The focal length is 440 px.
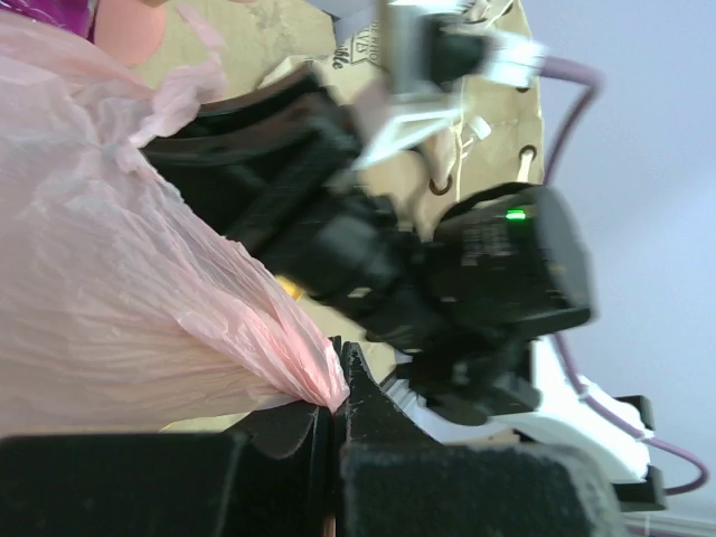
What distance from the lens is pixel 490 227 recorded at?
18.6cm

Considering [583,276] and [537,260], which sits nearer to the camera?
[537,260]

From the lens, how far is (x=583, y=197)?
0.732m

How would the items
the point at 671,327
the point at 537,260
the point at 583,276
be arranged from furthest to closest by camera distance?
the point at 671,327 > the point at 583,276 > the point at 537,260

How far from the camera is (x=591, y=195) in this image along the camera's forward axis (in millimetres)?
725

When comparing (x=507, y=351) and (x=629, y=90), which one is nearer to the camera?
(x=507, y=351)

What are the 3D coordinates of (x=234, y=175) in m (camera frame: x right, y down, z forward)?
(-0.047, -0.035, 0.158)

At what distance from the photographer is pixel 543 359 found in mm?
291

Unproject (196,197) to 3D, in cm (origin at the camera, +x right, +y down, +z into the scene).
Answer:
(-6.4, -2.8, 16.4)

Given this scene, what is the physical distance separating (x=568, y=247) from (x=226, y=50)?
541 millimetres

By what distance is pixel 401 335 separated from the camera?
0.232 metres

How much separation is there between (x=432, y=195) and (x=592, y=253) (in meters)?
0.407

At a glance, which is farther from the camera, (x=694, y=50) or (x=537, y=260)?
(x=694, y=50)

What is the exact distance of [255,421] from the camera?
0.078 m

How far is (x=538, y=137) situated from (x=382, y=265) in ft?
1.878

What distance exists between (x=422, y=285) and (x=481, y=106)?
610 mm

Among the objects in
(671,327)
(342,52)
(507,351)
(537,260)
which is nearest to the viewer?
(537,260)

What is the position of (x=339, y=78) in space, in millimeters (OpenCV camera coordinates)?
(-36, -272, 611)

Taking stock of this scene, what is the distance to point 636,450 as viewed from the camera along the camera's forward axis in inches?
14.09

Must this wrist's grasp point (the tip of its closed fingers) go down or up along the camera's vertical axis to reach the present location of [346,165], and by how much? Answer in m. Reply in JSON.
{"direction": "up", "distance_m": 0.065}

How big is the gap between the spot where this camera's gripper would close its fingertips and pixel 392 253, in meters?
0.071

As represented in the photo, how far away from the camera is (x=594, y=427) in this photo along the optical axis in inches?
12.76

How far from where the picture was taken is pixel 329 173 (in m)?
0.162

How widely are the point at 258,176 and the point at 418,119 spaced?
6.5 cm

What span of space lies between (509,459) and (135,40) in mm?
511

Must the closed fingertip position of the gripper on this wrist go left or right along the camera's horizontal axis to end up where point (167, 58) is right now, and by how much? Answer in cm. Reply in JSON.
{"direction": "left", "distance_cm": 21.4}

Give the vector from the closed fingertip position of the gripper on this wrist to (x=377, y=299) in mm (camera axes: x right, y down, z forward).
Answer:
(14, -11, 64)
